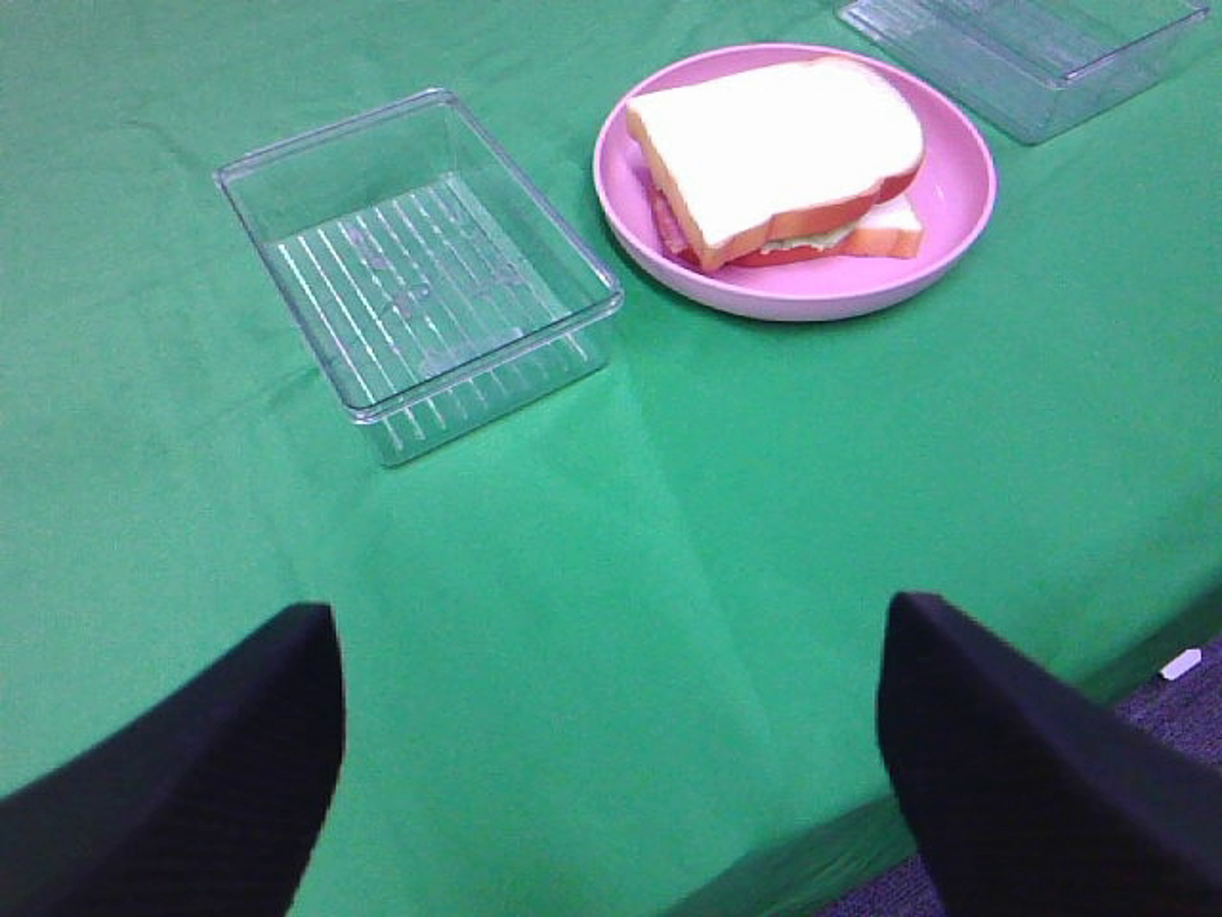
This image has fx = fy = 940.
Tell me how wide the sandwich is. I need it in inches. Roughly is fine. Leave out the unit.
5

Find the distance between the sandwich and the camera. I need it in inches. Roughly is fine. Leave out the unit.
19

